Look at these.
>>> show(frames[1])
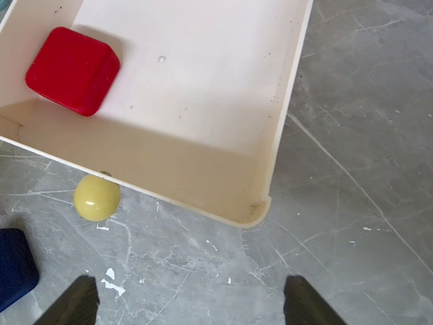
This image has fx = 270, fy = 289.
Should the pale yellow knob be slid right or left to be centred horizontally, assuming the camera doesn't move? Right.
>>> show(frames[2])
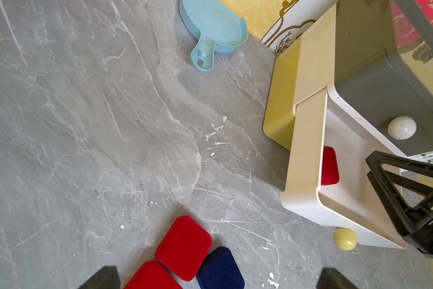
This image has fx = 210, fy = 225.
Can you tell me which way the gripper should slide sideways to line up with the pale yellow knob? Right.
